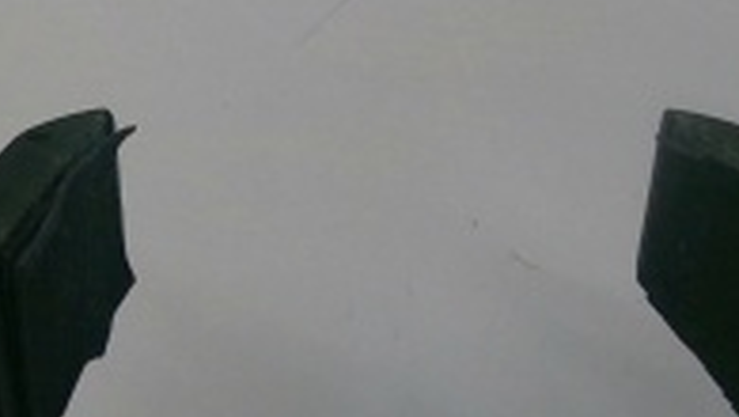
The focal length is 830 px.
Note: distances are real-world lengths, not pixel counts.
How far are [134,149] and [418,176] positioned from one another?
0.074 m

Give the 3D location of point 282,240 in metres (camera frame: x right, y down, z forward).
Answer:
(-0.019, 0.007, 0.182)

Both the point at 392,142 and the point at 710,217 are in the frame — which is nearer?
the point at 710,217

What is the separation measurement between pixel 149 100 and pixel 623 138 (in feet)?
0.404

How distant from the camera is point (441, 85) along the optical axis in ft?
0.706

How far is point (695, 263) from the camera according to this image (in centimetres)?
9.5

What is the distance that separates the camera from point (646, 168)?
0.186 metres

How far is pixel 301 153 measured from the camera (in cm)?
20.1

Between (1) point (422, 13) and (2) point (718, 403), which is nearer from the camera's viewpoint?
(2) point (718, 403)

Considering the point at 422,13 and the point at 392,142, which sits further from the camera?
the point at 422,13

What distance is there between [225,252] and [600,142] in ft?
0.294

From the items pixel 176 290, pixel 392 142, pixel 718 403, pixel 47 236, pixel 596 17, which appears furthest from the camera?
pixel 596 17

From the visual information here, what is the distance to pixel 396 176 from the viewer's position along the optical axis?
0.192 m

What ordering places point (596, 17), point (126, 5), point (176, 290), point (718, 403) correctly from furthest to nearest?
point (126, 5)
point (596, 17)
point (176, 290)
point (718, 403)

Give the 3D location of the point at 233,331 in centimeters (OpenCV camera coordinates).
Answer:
(-2.7, 2.4, 16.6)

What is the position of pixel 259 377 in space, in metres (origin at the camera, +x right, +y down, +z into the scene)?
(-0.021, 0.032, 0.158)

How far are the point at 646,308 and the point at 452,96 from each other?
0.076 m

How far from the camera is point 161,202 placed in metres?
0.194

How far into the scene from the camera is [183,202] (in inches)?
7.60

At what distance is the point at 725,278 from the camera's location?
90 millimetres

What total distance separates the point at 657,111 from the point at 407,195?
6.4 cm

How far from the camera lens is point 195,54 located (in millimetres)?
236

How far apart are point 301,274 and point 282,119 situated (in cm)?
5.3
